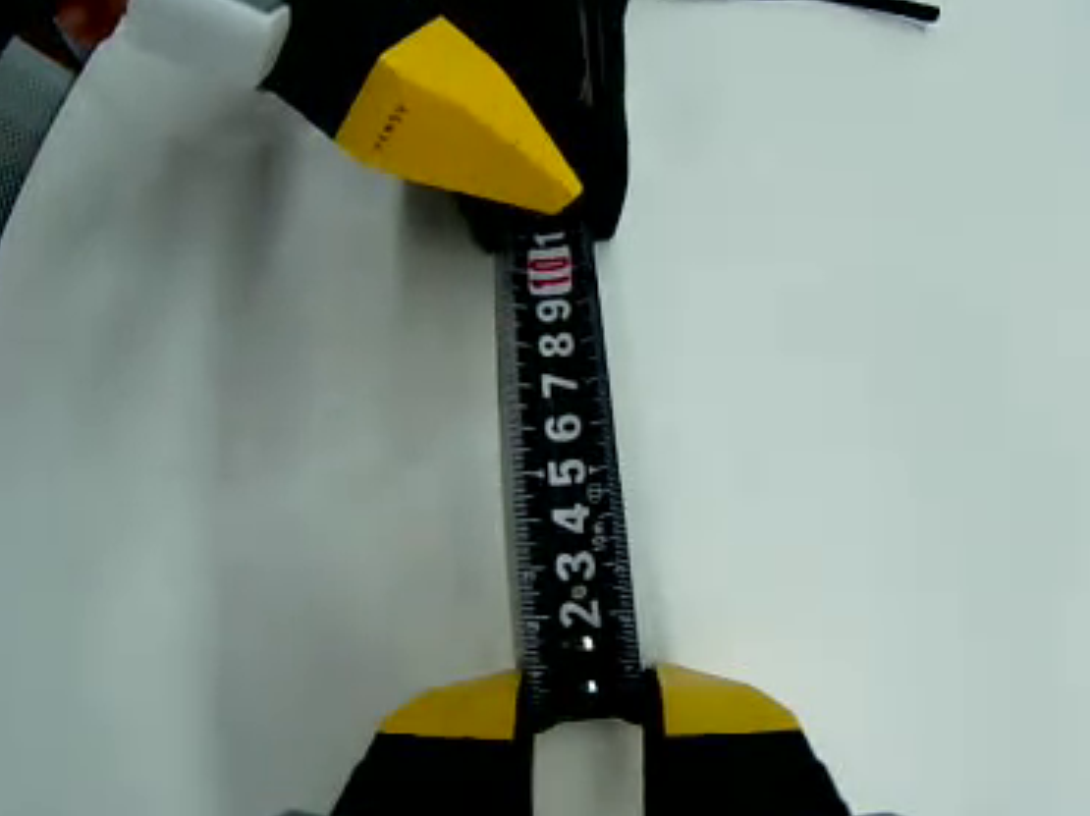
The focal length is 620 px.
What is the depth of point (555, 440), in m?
0.12
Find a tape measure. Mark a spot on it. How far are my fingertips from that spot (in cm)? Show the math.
Where the fingertips would meet: at (608, 658), depth: about 12.5 cm
Tape measure: at (581, 667), depth: about 10.9 cm
Forward = object depth - fingertip depth = 10.9 - 12.5 = -1.6 cm
Right of the fingertips: about -0.6 cm
Down from the fingertips: about -0.6 cm
Total distance = sqrt(forward^2 + right^2 + down^2) = sqrt((-1.6)^2 + (-0.6)^2 + (-0.6)^2) = 1.8 cm
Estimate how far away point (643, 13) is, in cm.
20.4
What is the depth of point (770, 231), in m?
0.16
